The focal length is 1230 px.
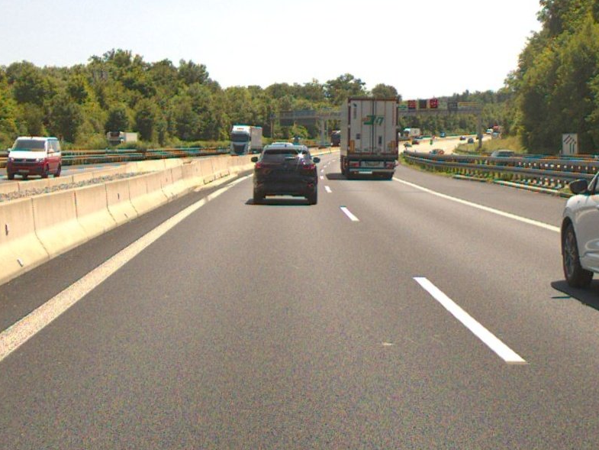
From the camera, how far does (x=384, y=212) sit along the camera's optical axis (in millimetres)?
29921

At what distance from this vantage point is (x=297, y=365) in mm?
8875

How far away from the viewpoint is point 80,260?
16779mm

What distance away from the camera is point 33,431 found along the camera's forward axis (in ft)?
22.1

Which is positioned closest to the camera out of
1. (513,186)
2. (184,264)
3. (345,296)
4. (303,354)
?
(303,354)

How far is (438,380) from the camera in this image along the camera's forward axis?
844cm

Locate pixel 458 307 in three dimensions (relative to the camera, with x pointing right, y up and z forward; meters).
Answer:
(1.58, -0.77, 12.27)

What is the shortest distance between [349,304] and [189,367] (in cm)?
400

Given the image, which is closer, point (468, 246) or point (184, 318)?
point (184, 318)

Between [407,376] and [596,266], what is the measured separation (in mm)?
5438

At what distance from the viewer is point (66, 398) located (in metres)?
7.76

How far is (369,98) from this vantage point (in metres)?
61.1

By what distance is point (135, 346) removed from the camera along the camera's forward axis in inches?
379

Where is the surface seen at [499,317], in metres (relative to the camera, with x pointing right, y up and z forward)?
(1.85, -0.81, 11.53)

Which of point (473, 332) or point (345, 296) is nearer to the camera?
point (473, 332)

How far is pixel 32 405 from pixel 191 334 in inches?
113

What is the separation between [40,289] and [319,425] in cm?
700

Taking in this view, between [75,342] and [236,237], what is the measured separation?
11481mm

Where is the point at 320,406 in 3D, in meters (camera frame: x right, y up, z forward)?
(0.12, -1.03, 7.48)

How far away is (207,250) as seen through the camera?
18580 mm

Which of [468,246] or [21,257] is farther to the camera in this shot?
[468,246]

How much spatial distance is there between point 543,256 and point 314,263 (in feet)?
12.4

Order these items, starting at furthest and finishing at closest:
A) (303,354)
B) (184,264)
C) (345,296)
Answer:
(184,264)
(345,296)
(303,354)
